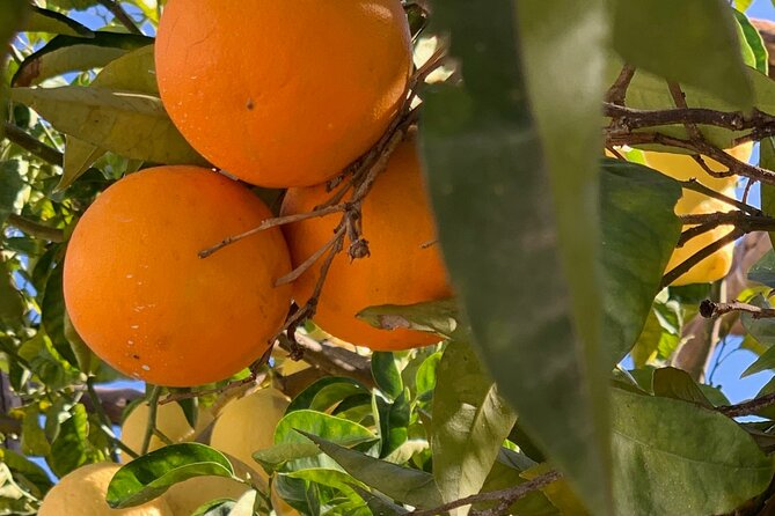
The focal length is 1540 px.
In the real scene, the yellow lemon at column 249, row 426 and the orange at column 170, row 278 are separated by 28.8 cm, point to point.
Looking at the green leaf at column 633, row 247 and the yellow lemon at column 249, row 426, the one further back is the yellow lemon.
From the camera's viewpoint, the closer of the spot at column 473, row 59 and the orange at column 170, row 278 is the spot at column 473, row 59.
Of the two, the spot at column 328, row 300 and the spot at column 546, row 207, the one nearest the camera is the spot at column 546, row 207.
The distance from the spot at column 546, row 207 to the green leaf at column 633, row 247 is 14.6 cm.
Relative to the camera, the spot at column 223, row 230 sits at a depth of 56.5 cm.
The actual distance between the spot at column 473, row 59 and the spot at column 328, row 300 is close to 24.3 cm.
